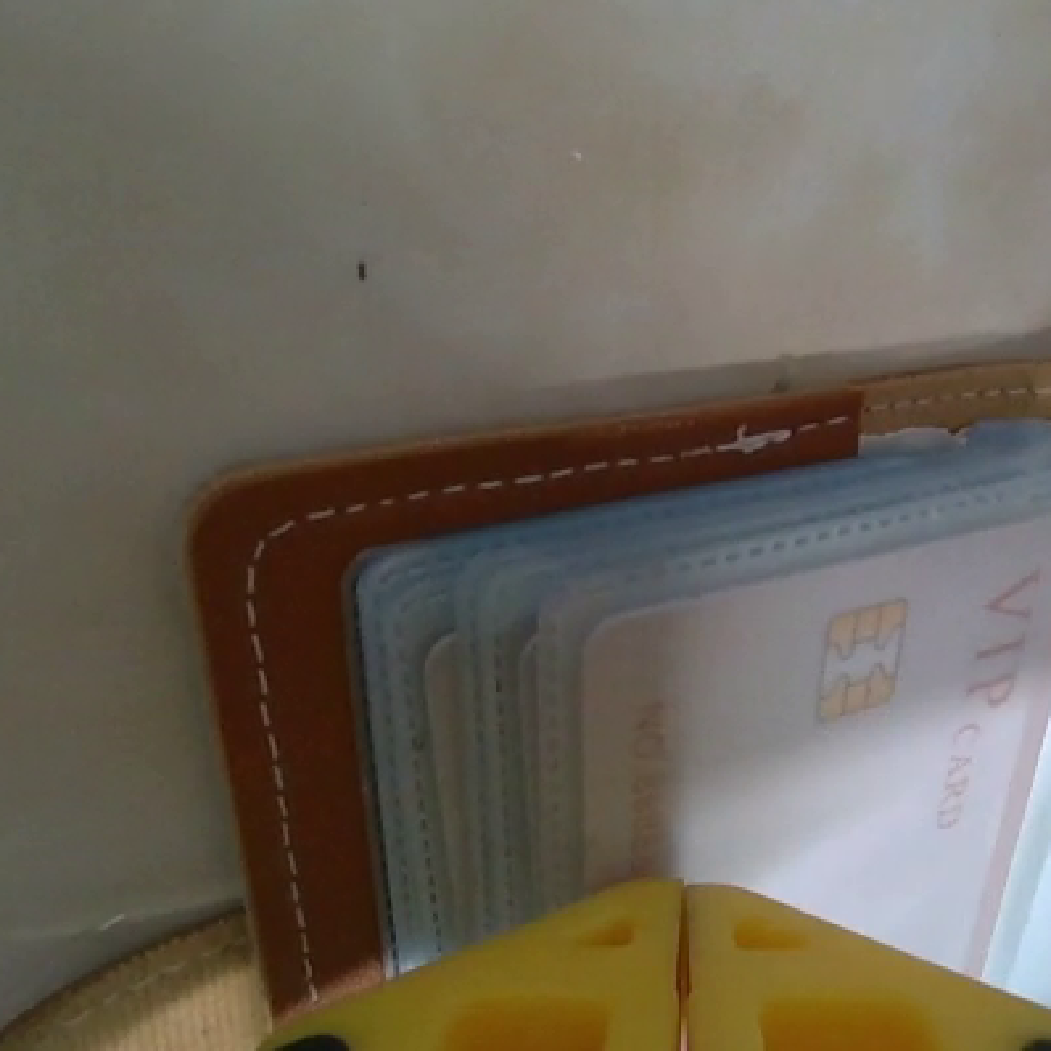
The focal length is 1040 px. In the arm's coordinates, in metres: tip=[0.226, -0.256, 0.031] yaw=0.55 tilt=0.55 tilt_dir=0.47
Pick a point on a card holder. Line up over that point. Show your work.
Card holder: at (299, 806)
Spot straight below the gripper: (602, 822)
Offset right in the image: about -0.028 m
Offset up in the image: about 0.019 m
Image right, in the arm's axes = (cos(yaw), sin(yaw)) = (cos(0.55), sin(0.55)) = (0.853, 0.523)
Image up, in the arm's axes = (-sin(yaw), cos(yaw)) = (-0.523, 0.853)
Move = offset right * image right + offset up * image up = -0.028 * (0.853, 0.523) + 0.019 * (-0.523, 0.853) = (-0.034, 0.002) m
Goal = tip + move = (0.226, -0.256) + (-0.034, 0.002) = (0.192, -0.254) m
Distance to move = sqrt((-0.034)^2 + 0.002^2) = 0.034 m
Lined up before moving (within 0.02 m)? 0.034 >= 0.02, so no
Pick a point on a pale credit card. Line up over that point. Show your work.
Pale credit card: at (814, 740)
Spot straight below the gripper: (602, 822)
Offset right in the image: about 0.014 m
Offset up in the image: about 0.015 m
Image right, in the arm's axes = (cos(yaw), sin(yaw)) = (cos(0.55), sin(0.55)) = (0.853, 0.523)
Image up, in the arm's axes = (-sin(yaw), cos(yaw)) = (-0.523, 0.853)
Move = offset right * image right + offset up * image up = 0.014 * (0.853, 0.523) + 0.015 * (-0.523, 0.853) = (0.004, 0.020) m
Goal = tip + move = (0.226, -0.256) + (0.004, 0.020) = (0.230, -0.236) m
Distance to move = sqrt(0.004^2 + 0.020^2) = 0.02040 m
Lined up before moving (within 0.02 m)? 0.02040 >= 0.02, so no
